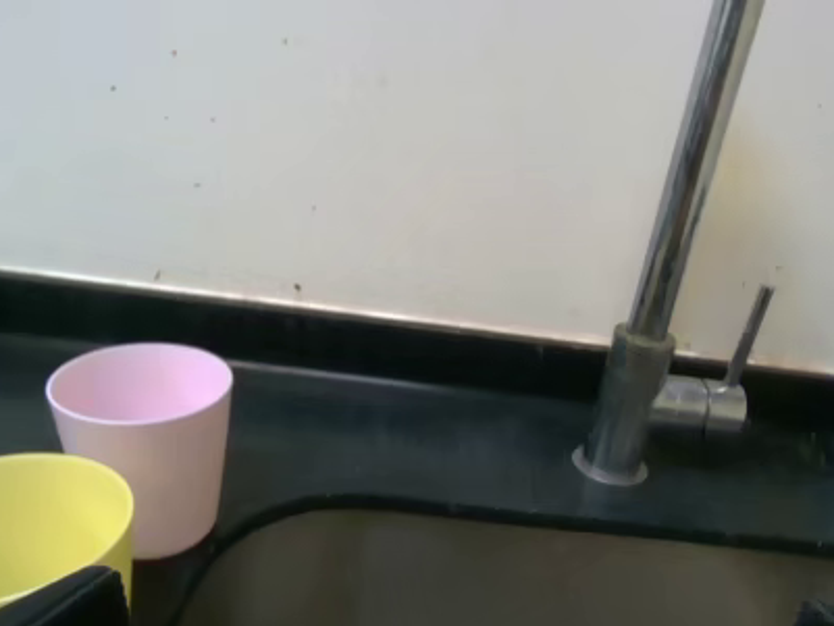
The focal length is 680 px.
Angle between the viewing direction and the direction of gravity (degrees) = 67
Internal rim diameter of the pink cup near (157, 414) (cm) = 7
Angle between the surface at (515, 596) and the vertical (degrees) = 6
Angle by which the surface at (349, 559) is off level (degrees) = 79
